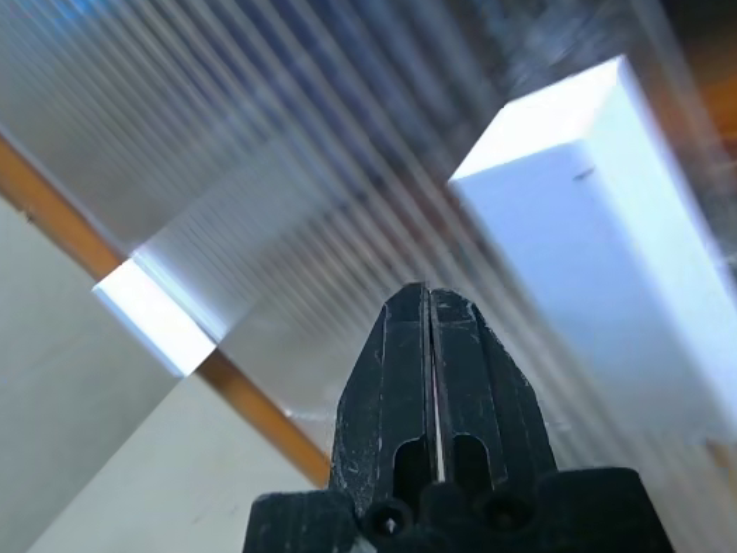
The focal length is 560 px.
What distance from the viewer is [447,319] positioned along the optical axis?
0.10 meters

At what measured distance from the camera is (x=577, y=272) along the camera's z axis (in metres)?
0.09

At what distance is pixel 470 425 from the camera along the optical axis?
0.242 feet

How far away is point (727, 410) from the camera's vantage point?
0.10 metres

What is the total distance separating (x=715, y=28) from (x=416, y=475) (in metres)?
0.09

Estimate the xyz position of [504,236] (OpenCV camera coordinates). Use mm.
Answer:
(22, -6, 89)

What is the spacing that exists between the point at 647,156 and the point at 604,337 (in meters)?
0.03

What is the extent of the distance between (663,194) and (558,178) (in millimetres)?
22

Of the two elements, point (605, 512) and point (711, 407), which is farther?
point (711, 407)

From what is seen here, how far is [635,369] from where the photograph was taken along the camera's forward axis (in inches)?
3.76

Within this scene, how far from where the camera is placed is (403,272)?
17.8cm

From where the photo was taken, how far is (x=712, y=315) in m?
0.10

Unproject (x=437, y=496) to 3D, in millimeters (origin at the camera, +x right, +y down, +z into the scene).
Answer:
(8, 24, 61)

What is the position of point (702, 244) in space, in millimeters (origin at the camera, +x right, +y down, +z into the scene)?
(59, -6, 96)

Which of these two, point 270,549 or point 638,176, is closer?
point 270,549

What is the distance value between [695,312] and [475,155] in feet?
0.15

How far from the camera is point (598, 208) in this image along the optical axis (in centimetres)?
8.0

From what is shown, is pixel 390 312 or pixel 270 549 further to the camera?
pixel 390 312

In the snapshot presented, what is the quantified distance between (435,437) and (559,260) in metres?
0.03

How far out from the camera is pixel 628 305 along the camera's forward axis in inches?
3.44

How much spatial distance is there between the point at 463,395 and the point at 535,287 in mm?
20
